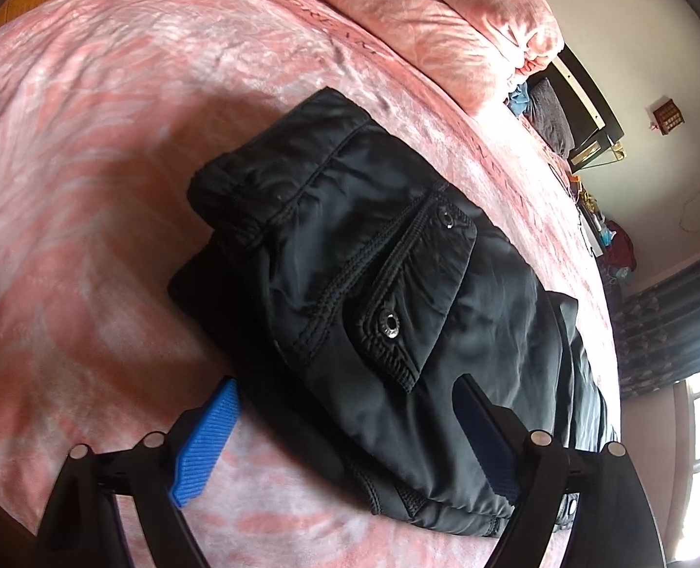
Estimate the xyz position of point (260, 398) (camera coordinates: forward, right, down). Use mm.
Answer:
(113, -37, 47)

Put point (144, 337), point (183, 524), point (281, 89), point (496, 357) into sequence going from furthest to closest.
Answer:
point (281, 89) → point (496, 357) → point (144, 337) → point (183, 524)

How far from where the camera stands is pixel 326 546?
0.10 meters

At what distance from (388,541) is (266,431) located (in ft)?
0.30

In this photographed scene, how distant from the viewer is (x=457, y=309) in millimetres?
148

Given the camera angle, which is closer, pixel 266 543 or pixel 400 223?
pixel 266 543

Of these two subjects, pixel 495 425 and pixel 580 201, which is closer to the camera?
pixel 495 425

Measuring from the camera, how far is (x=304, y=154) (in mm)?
124

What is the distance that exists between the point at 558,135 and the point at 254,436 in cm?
181.7

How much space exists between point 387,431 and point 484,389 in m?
0.07

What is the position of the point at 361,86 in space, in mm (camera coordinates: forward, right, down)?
(292, 14, -229)

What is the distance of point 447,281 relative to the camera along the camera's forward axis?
149mm

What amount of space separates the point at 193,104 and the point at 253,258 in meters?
0.15

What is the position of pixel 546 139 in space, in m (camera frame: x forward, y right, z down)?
(1.176, 1.023, -0.762)

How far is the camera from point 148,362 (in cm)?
9.9

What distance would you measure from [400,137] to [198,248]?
235 mm

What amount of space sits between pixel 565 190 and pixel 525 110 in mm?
479

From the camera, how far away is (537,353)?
0.19 meters

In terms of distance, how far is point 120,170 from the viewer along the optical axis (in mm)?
115

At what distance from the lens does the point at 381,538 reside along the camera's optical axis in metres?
0.11

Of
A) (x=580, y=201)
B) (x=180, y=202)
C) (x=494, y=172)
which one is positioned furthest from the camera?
(x=580, y=201)

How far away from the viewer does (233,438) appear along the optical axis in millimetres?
104

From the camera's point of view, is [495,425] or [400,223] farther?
[400,223]
